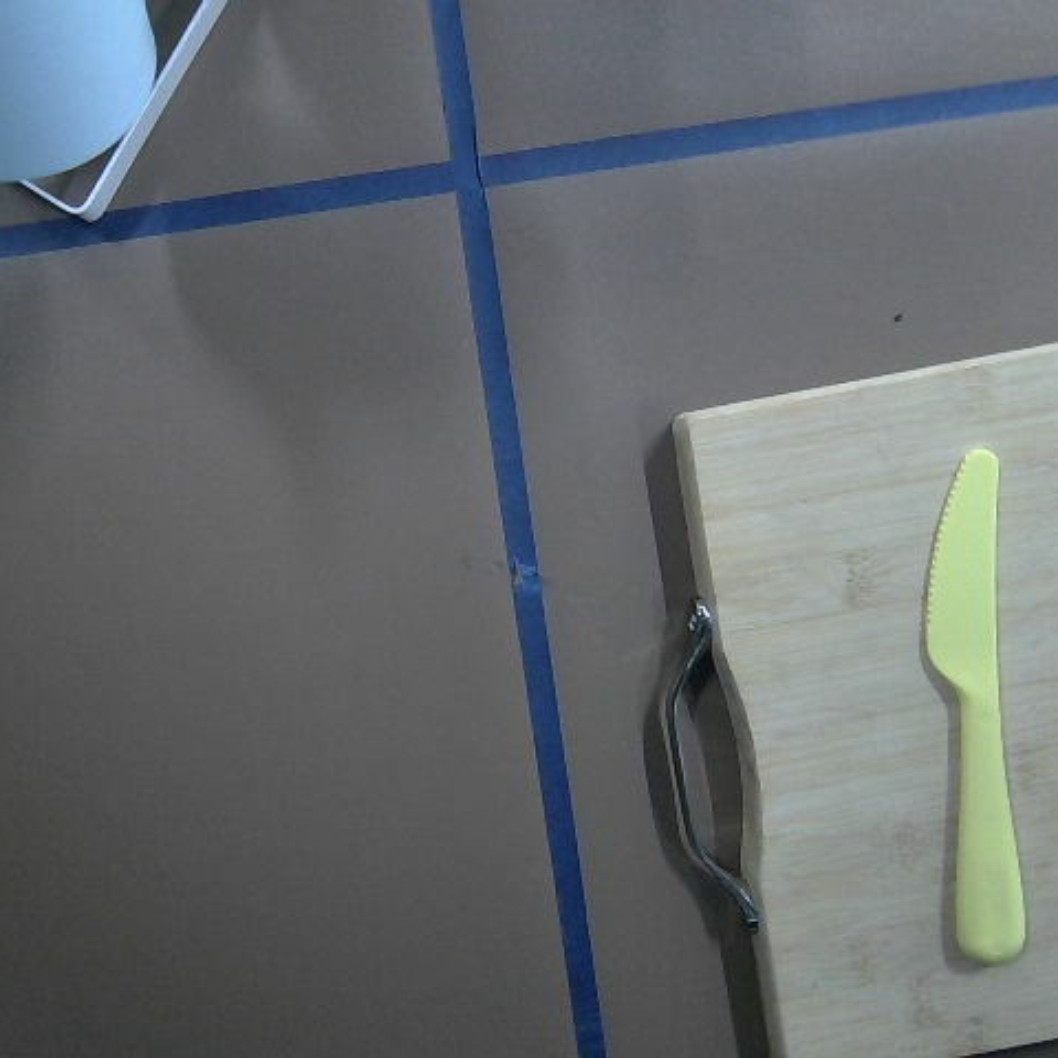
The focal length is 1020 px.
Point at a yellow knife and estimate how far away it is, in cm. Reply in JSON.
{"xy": [962, 651], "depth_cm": 34.0}
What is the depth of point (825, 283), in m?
0.345
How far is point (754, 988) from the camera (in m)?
0.364
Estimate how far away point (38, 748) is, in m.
0.346
